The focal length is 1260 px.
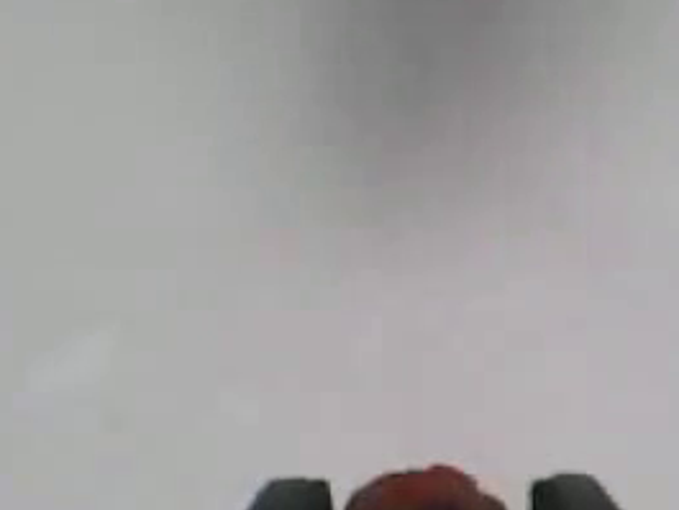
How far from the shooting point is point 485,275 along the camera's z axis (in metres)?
0.15

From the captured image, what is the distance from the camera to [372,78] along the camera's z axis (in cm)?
13.9

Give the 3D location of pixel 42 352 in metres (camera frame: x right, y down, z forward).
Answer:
(-0.034, 0.011, 0.149)

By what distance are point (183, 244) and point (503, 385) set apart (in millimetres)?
42

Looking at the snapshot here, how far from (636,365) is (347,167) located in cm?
4.3

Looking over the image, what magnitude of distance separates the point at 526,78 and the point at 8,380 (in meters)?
0.07

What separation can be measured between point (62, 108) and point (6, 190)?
0.45 inches

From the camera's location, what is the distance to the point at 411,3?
0.448 ft

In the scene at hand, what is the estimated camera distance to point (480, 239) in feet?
0.48

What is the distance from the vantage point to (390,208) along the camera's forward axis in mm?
144

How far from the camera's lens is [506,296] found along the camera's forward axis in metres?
0.15

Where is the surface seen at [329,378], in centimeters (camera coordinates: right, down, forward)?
(-0.1, 1.5, 15.1)

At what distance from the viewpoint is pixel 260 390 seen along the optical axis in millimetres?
151

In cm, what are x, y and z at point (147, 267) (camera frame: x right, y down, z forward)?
(-2.2, 0.1, 14.6)

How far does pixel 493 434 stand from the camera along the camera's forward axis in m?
0.15

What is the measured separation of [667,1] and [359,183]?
0.131 feet

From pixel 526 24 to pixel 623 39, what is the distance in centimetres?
1.1

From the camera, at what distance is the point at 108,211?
0.471ft
